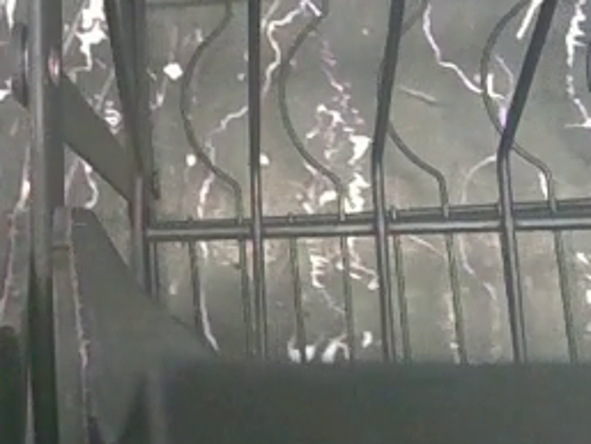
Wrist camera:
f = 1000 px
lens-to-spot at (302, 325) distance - 386 millimetres
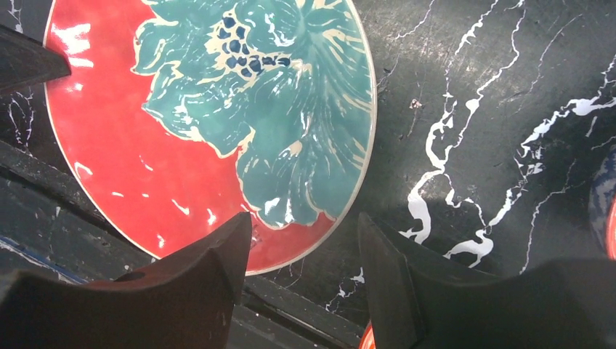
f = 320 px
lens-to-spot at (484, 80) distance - 177 millimetres
